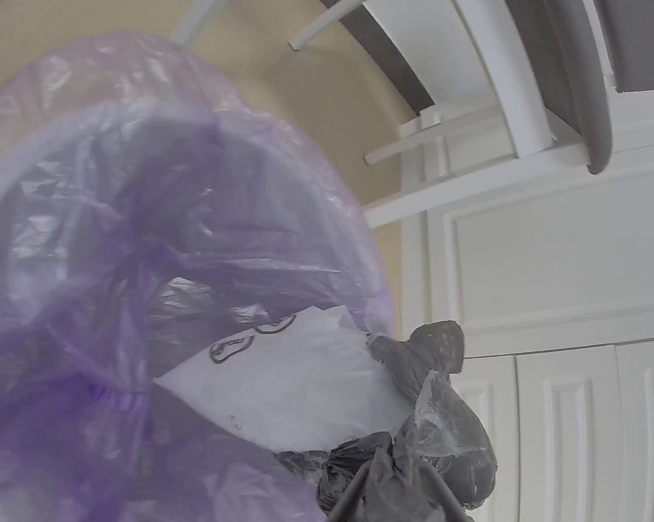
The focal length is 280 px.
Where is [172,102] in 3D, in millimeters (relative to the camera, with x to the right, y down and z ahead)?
(-68, -69, 113)

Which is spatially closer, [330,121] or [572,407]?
[572,407]

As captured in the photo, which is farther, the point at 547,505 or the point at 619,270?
the point at 619,270

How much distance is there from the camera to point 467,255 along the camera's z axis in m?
0.579

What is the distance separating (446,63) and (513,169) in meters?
0.915

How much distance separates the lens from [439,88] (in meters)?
0.973

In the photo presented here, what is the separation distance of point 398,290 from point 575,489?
0.571 metres

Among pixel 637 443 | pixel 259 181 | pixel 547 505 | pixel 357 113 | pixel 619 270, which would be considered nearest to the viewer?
pixel 259 181

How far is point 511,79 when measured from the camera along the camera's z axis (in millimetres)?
203

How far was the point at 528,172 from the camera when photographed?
0.241 metres

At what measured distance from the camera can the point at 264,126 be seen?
0.480 ft

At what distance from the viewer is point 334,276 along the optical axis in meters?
0.185

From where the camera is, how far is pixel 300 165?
164mm

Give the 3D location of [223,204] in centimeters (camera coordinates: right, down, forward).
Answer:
(-6.0, -3.3, 16.4)

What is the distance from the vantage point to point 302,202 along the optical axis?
17.1cm

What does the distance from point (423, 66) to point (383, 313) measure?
3.569 feet

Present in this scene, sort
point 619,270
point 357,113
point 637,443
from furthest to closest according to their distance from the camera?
point 357,113
point 619,270
point 637,443

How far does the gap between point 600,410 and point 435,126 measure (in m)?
0.663

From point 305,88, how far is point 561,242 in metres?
0.625

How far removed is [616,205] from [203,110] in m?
0.653

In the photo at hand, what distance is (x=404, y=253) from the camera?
2.374 ft

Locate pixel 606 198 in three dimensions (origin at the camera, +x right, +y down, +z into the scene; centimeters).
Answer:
(53.3, -15.4, 39.1)

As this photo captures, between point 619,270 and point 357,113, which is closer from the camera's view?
point 619,270
